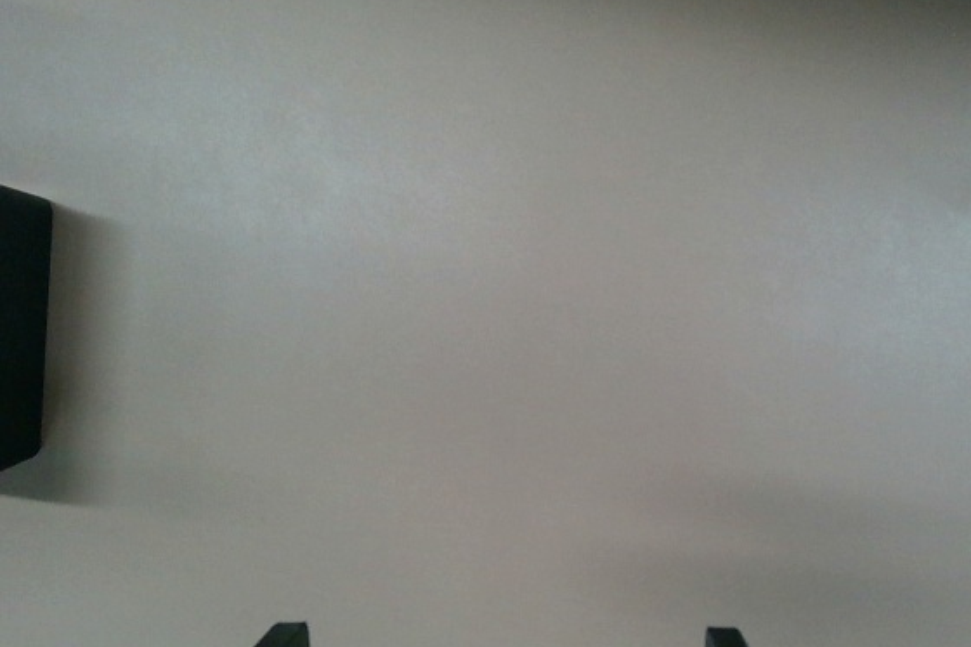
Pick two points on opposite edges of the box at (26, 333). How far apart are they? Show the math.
Actual size ≈ 21.8 cm
Endpoints: (26, 193), (26, 458)
Apparent size = 458 - 193 = 265 px
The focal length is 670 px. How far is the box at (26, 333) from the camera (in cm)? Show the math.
Distance = focal length · actual size / apparent size = 670 · 21.8 / 265 = 55.1 cm
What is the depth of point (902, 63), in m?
0.54
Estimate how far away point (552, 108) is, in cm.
54.6
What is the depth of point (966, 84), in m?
0.55
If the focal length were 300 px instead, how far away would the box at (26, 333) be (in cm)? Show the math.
Distance = focal length · actual size / apparent size = 300 · 21.8 / 265 = 24.7 cm
